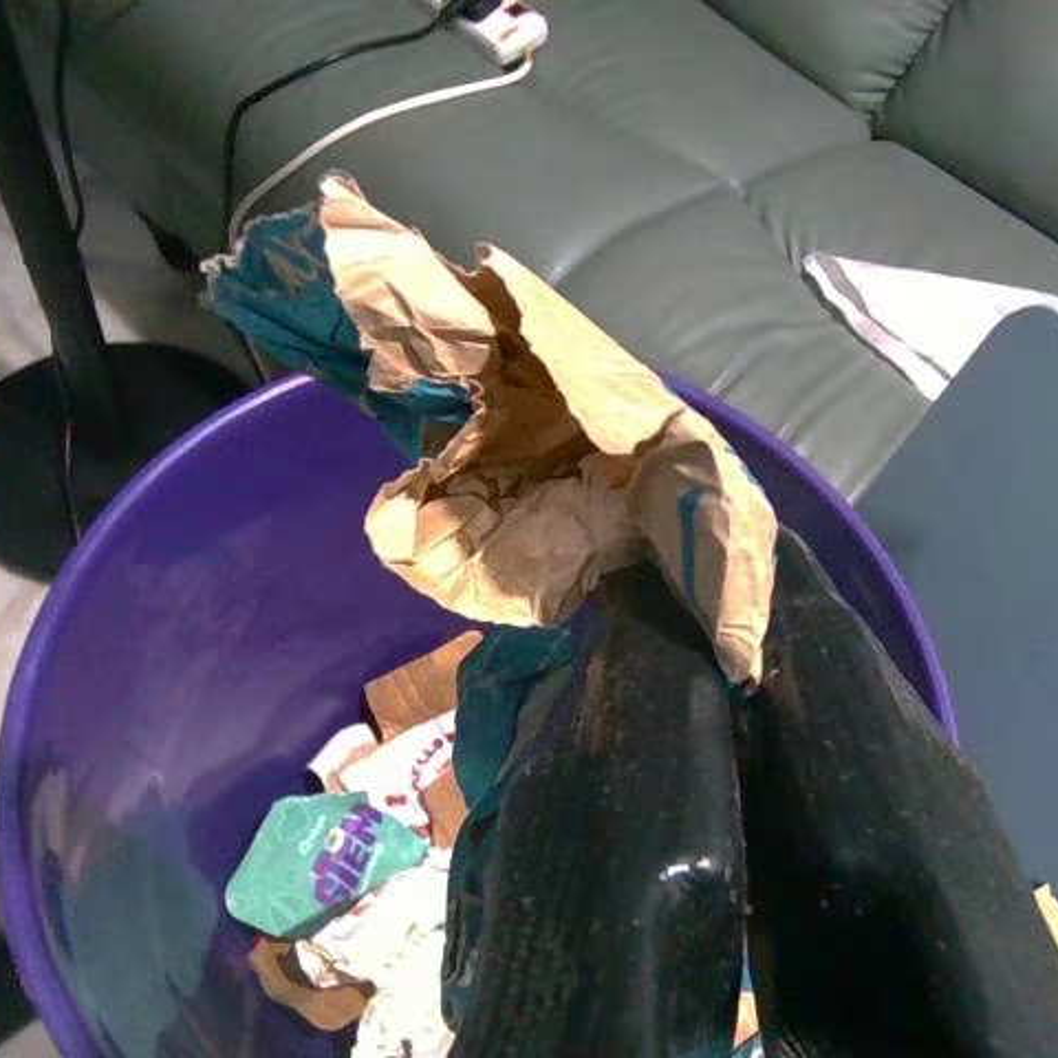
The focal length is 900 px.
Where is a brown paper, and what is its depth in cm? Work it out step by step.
Position in the image: (329, 1008)
Edge pixels: (252, 955), (359, 1016)
Size in the image = sqrt((359 - 252)^2 + (1016 - 955)^2) = 123 px
Actual size: about 5.3 cm
Distance = focal length * actual size / size in the image = 900 * 5.3 / 123 = 38.8 cm
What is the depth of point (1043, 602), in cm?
35.0
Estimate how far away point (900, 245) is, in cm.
74.8
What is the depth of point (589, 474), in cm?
8.9
